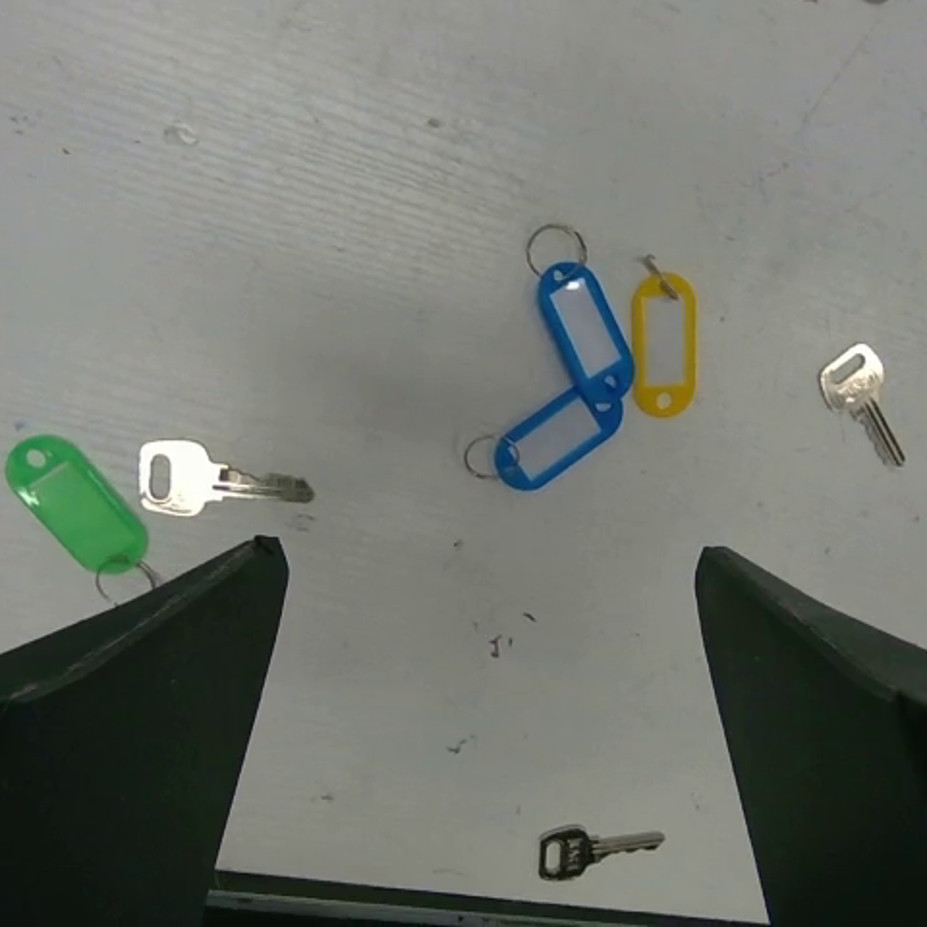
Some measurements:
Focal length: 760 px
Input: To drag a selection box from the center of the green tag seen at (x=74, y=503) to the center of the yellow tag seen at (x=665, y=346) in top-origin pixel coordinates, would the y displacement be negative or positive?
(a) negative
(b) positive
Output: (a)
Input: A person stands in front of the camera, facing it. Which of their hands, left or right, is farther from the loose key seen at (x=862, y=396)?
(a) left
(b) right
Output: (b)
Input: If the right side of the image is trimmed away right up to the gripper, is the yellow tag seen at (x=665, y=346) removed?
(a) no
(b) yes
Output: (b)
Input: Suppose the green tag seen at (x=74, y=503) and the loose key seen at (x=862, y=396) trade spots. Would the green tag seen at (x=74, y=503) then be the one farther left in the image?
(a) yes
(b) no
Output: (b)
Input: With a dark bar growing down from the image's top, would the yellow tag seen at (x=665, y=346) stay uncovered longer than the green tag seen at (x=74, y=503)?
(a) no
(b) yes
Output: (a)
